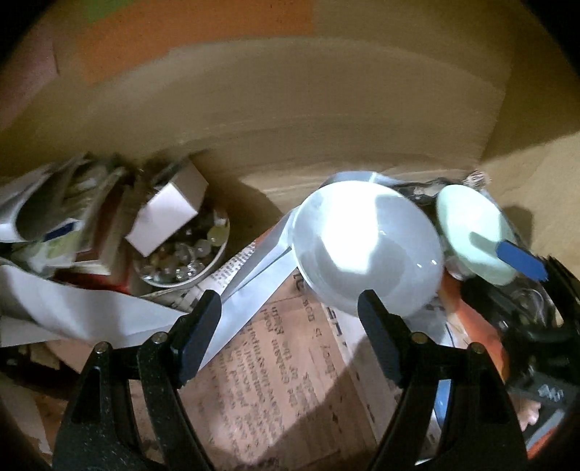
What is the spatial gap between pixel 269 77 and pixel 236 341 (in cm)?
23.0

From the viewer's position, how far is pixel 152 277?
0.170 meters

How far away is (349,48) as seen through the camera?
140 millimetres

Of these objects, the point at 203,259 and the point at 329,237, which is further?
the point at 329,237

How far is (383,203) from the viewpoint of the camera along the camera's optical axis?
221 millimetres

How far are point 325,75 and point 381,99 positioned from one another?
67 mm

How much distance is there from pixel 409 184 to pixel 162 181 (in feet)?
1.023

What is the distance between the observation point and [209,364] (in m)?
0.161

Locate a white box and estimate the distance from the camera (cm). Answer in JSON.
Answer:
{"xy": [167, 213], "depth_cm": 15.3}

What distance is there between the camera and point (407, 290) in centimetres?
18.3

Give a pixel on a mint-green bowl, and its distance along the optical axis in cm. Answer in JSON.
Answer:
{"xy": [471, 232], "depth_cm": 23.8}

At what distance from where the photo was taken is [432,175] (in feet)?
0.930

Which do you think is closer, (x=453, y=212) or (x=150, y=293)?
(x=150, y=293)

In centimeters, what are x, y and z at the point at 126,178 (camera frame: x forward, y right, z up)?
(16.7, -15.7, 5.3)

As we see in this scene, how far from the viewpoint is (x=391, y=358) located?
6.7cm

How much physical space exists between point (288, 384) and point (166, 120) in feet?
0.828

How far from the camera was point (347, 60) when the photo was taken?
0.150m

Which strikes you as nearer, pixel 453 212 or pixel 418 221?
pixel 418 221

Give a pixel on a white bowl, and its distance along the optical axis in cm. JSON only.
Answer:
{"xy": [366, 250], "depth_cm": 23.0}

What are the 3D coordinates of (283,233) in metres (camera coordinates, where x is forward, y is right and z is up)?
(0.216, -0.006, 0.000)
